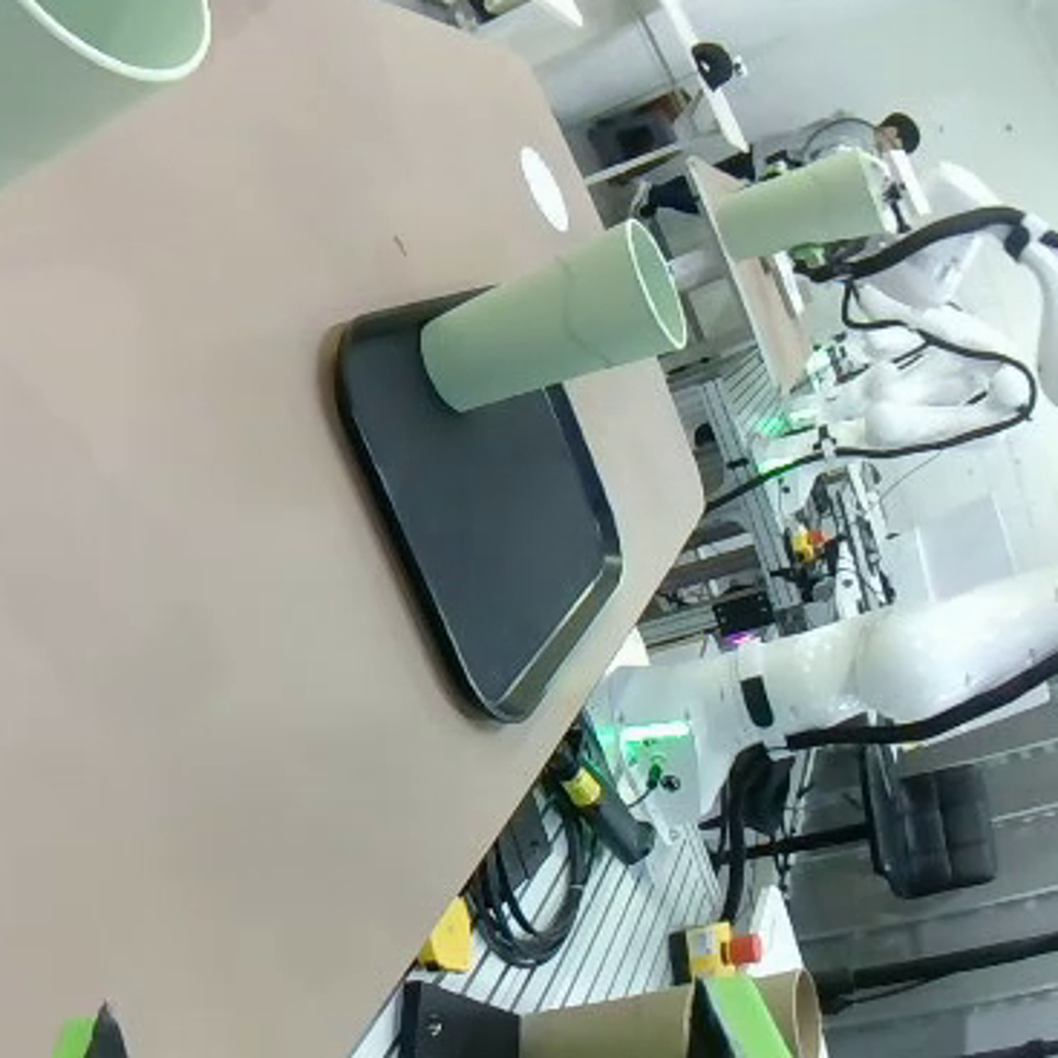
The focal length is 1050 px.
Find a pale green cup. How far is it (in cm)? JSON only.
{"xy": [598, 309], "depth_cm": 58.2}
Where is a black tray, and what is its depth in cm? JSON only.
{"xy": [488, 491], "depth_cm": 70.5}
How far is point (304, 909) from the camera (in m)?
0.452
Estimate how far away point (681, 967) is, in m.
1.198
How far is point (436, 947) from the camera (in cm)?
75.0
